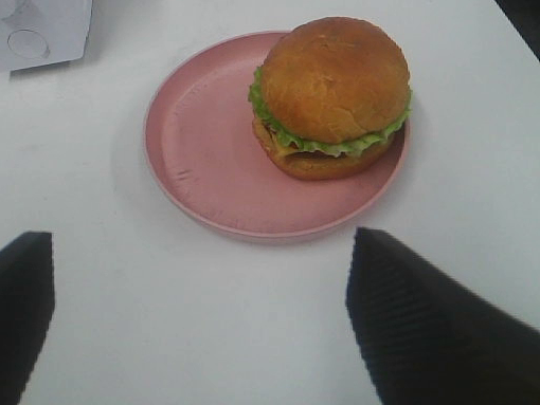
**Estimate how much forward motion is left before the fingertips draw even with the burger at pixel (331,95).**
Around 23 centimetres

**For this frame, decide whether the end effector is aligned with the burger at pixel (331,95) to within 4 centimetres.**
Nope

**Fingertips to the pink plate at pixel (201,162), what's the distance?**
Around 31 centimetres

